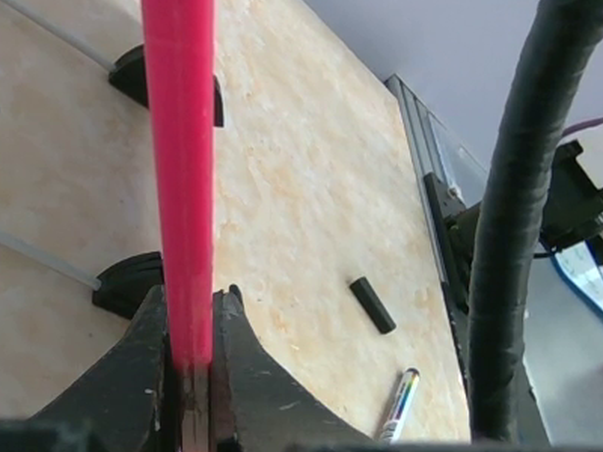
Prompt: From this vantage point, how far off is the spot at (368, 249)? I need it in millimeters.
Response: 529 millimeters

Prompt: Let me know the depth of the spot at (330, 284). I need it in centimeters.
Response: 44.5 centimeters

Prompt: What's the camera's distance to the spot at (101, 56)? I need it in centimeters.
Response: 36.2 centimeters

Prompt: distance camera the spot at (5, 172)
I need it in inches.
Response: 10.2 inches

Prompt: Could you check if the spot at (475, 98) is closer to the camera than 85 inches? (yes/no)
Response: yes

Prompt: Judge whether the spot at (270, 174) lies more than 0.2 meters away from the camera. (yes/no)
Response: yes

